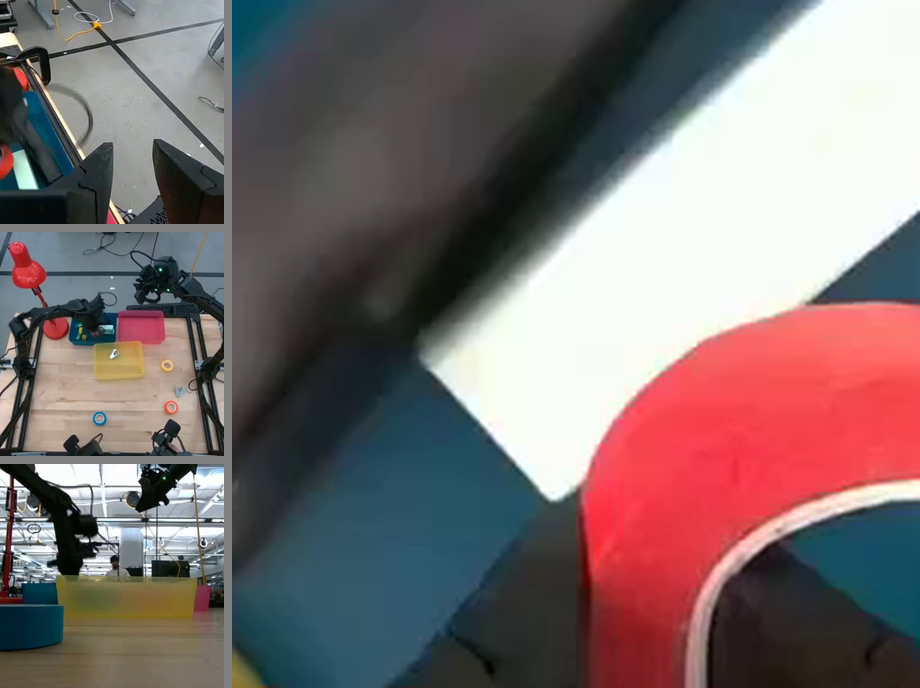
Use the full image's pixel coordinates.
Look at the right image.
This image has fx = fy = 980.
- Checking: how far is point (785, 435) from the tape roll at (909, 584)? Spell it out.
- ten centimetres
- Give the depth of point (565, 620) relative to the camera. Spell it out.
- eight centimetres
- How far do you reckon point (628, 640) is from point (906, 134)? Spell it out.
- seven centimetres
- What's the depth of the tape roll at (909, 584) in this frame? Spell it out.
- sixteen centimetres
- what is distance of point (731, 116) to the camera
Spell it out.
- twelve centimetres
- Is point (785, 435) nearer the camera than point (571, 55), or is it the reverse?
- point (785, 435)
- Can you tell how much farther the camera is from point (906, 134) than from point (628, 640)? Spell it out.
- three centimetres
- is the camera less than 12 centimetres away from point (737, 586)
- yes
